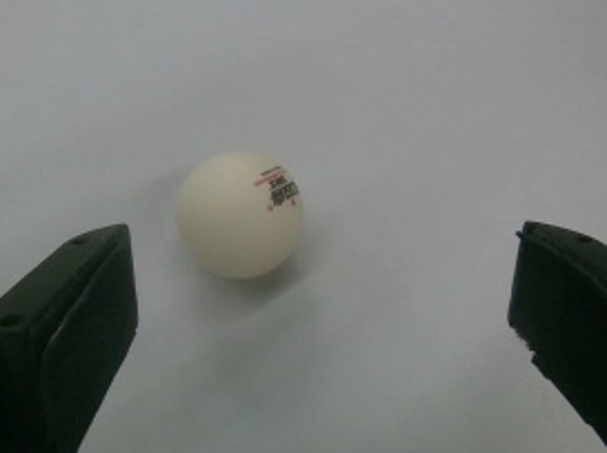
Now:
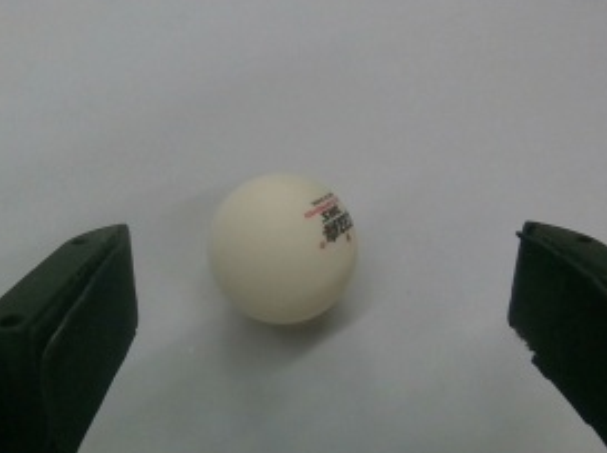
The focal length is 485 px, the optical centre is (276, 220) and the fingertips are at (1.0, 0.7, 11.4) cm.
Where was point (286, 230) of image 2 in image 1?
[240, 197]
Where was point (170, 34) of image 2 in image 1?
[147, 33]
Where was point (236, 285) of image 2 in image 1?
[200, 246]
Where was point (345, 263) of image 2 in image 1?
[291, 224]
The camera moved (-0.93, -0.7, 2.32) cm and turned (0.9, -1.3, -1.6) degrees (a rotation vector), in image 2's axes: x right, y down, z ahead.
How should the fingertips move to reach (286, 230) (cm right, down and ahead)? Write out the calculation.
Match in image 1: (240, 197)
Lens distortion: small
Without the rotation = (240, 197) rotated by (-0.9, 1.3, 1.6) degrees = (252, 204)
Disparity in x = 252 - 286 = -34 px
Pixels from centre = 252 - 276 = -24 px
Depth = (focal length × move right - pixels from centre × move ahead) / disparity = (485 × (-0.93) - (-24) × 2.32) / (-34) = (-451.05 - (-55.68)) / (-34) = -395.37 / (-34) = 11.6 cm
Right of the camera = (x - centre x) × depth / focal length = (286 - 276) × 11.6 / 485 = 0.2 cm
Down from the camera = (y - centre y) × depth / focal length = (230 - 220) × 11.6 / 485 = 0.2 cm
Offset = (right, down, depth) - fingertips = (0.2, 0.2, 11.6) - (1.0, 0.7, 11.4) = (-0.8, -0.5, 0.2) cm
Between the fingers? yes
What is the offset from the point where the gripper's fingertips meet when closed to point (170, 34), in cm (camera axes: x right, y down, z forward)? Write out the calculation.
Match in image 1: (147, 33)
Lens distortion: small
Without the rotation = (147, 33) rotated by (-0.9, 1.3, 1.6) degrees = (165, 39)
Disparity in x = 165 - 170 = -5 px, too small to triangulate
Depth by eye ≈ 19.7 cm
Right of the camera = (x - centre x) × depth / focal length = (170 - 276) × 19.7 / 485 = -4.3 cm
Down from the camera = (y - centre y) × depth / focal length = (34 - 220) × 19.7 / 485 = -7.6 cm
Offset = (right, down, depth) - fingertips = (-4.3, -7.6, 19.7) - (1.0, 0.7, 11.4) = (-5.3, -8.3, 8.3) cm
Between the fingers? no
